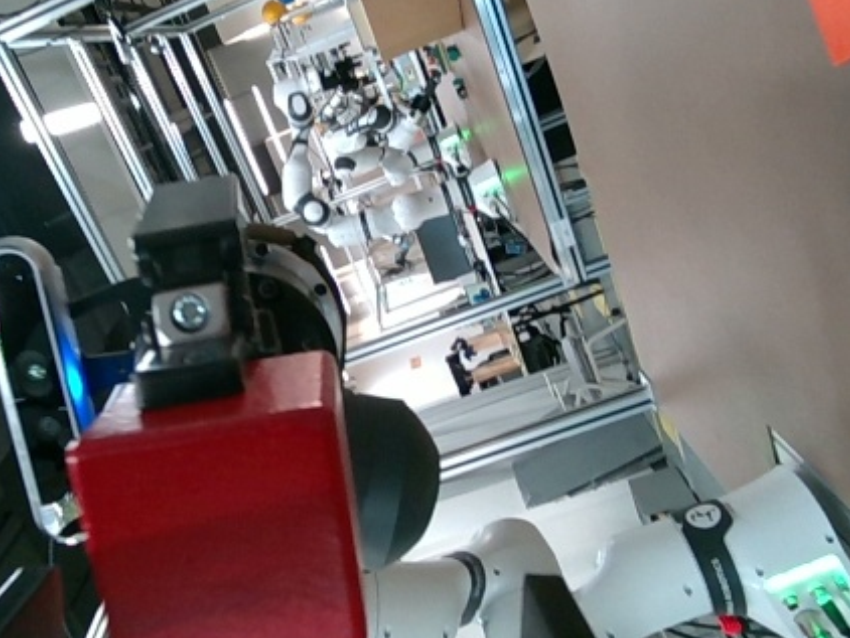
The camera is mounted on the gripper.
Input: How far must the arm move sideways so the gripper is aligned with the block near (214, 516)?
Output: 0.017m left
